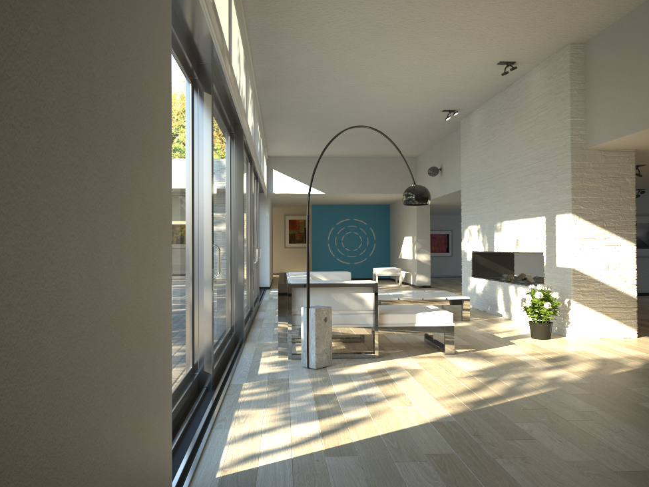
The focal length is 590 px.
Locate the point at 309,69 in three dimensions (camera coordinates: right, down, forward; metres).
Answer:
(-0.18, -2.05, 6.96)

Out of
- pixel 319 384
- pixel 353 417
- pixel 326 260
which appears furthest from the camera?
pixel 326 260

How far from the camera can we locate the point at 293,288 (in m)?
5.10

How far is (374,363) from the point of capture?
4.84 m

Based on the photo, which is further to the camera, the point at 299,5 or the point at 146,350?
the point at 299,5

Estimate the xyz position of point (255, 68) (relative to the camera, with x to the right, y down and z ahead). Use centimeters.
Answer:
(-81, -205, 689)

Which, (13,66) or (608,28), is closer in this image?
(13,66)

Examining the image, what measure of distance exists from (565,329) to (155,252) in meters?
5.45

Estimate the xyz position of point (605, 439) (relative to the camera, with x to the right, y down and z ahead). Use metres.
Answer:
(1.38, 0.96, 2.91)

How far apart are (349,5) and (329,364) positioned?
3.06 m

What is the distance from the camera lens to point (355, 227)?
56.2 ft

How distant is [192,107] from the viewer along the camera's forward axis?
13.1ft

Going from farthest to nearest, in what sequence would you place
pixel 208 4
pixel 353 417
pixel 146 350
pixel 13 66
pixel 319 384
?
pixel 319 384 > pixel 353 417 > pixel 208 4 > pixel 146 350 > pixel 13 66

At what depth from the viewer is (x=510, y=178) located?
769cm

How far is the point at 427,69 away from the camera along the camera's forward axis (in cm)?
698

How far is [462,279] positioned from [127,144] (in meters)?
8.73

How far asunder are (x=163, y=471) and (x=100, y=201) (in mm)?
1062

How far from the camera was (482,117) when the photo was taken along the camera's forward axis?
872cm

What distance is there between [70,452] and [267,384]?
10.1 ft

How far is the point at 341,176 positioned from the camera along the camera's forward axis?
13672 mm

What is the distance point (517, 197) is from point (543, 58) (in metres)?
1.72

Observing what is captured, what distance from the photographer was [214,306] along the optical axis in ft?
14.7

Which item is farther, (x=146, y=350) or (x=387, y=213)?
(x=387, y=213)
